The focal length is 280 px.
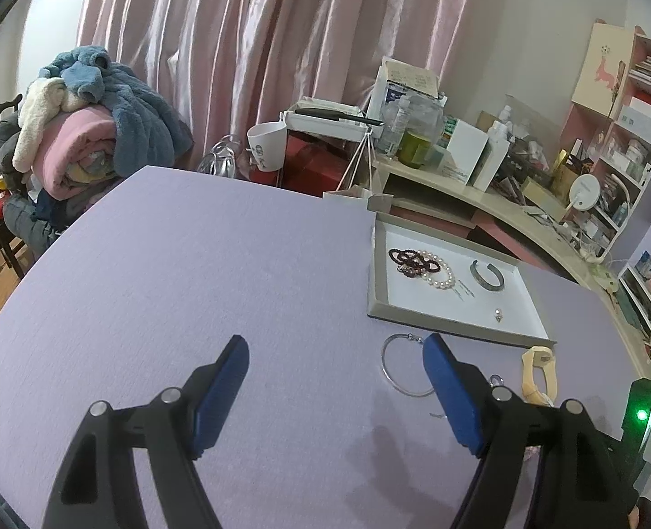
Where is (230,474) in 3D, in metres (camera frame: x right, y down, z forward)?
(-0.073, 0.154, 0.153)

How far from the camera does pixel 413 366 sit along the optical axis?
0.26 metres

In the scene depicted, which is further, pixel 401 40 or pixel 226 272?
pixel 401 40

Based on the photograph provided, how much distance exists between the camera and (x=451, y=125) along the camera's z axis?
721mm

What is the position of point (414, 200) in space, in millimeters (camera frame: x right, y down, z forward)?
(264, -192, 790)

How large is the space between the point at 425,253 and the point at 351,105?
78.4cm

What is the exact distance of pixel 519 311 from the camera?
360 mm

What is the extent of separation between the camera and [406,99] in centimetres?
64.6

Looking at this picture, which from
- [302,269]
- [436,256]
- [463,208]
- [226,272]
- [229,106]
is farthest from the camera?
[229,106]

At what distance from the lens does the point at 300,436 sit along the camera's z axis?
0.19m

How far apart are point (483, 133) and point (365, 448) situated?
859 mm

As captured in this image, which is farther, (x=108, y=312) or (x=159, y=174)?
(x=159, y=174)

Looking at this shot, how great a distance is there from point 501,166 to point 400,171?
1.775 ft

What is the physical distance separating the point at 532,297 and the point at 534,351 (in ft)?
0.49

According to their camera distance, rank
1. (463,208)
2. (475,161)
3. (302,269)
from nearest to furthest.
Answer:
1. (302,269)
2. (475,161)
3. (463,208)

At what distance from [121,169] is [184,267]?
2.168 feet

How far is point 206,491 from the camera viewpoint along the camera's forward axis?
13.7 centimetres

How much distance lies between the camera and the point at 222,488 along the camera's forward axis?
0.471ft

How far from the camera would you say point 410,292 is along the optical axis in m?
0.34

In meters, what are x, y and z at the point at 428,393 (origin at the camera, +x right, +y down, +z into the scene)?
(0.099, 0.125, 0.237)

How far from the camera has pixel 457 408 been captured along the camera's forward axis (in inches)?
2.91

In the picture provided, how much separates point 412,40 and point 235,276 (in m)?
1.05
